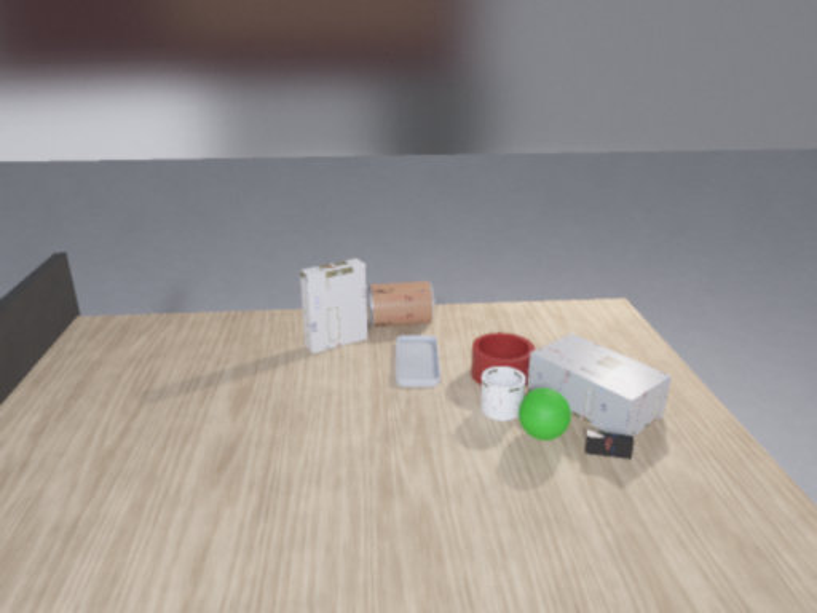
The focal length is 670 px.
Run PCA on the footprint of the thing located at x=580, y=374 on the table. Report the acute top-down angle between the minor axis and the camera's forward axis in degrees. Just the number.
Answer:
50
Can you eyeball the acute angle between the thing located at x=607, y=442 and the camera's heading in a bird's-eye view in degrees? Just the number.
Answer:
79
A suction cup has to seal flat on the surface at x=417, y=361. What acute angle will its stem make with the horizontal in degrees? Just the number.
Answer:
90
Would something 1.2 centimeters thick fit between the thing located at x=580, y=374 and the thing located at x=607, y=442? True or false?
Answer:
True
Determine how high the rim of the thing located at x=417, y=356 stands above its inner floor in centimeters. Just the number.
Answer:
0.9
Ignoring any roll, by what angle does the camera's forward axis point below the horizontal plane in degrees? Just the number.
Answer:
25
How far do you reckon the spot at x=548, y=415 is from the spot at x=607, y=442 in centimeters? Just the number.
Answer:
7.9
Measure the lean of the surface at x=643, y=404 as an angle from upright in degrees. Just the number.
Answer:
1
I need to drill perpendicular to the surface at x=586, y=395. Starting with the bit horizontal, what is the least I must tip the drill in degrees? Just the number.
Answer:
0
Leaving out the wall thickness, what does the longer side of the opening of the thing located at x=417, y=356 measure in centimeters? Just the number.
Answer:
13.8
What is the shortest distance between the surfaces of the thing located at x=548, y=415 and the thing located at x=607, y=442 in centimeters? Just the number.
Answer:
2.2
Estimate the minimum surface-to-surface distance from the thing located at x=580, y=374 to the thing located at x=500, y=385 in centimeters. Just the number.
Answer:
3.5
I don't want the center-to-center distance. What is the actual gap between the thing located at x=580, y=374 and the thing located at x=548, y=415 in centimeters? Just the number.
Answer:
3.7
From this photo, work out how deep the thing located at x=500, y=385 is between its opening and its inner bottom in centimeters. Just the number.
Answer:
4.5
